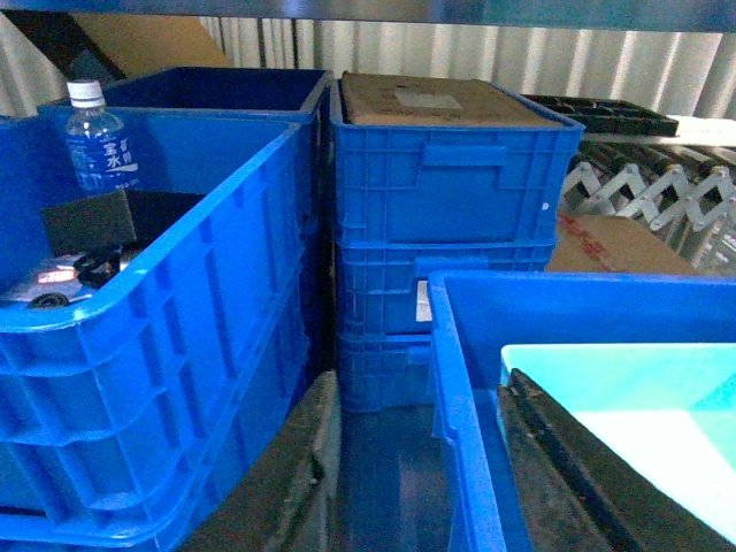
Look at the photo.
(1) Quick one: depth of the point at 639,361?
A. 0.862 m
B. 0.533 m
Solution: B.
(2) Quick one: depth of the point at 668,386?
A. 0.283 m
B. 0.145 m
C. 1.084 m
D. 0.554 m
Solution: D.
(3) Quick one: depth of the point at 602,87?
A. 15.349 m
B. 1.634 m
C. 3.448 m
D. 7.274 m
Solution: B.
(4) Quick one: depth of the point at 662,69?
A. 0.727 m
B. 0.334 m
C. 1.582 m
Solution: C.
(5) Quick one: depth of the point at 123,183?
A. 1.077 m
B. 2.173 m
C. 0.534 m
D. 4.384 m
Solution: C.
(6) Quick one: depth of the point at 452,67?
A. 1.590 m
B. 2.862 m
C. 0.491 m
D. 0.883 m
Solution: A.
